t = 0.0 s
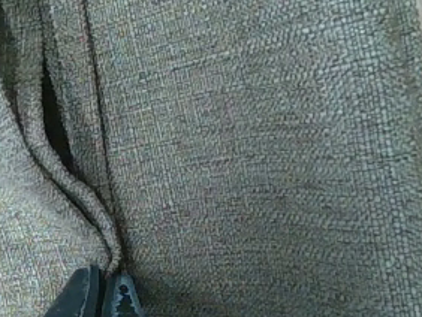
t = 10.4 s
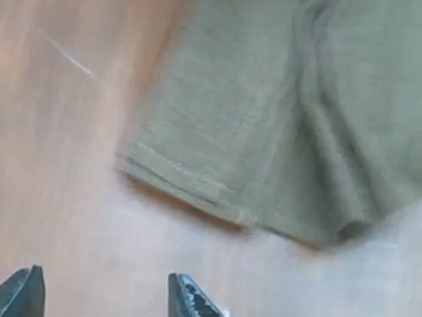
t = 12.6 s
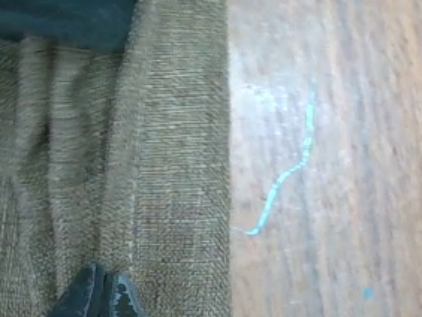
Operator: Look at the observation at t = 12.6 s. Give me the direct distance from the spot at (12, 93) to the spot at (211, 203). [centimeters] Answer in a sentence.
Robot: Going straight from the spot at (12, 93) to the spot at (211, 203) covers 6.0 cm.
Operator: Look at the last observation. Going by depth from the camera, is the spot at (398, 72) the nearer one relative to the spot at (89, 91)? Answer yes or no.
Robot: no
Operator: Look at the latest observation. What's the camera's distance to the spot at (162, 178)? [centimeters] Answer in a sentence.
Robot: The estimated depth of the spot at (162, 178) from the camera is 15.0 cm.
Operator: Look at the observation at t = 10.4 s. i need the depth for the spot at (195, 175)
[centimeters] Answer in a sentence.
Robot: The spot at (195, 175) has a depth from the camera of 30.7 cm.
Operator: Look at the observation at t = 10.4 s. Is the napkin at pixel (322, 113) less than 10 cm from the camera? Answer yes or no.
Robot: no
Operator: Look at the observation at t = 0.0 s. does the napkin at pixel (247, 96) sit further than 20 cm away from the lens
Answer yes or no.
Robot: no
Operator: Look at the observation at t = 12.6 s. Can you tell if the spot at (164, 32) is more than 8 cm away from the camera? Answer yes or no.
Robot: yes
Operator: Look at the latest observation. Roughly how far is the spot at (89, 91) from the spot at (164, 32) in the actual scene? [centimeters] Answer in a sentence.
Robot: As the crow flies, the spot at (89, 91) to the spot at (164, 32) is 2.4 cm.
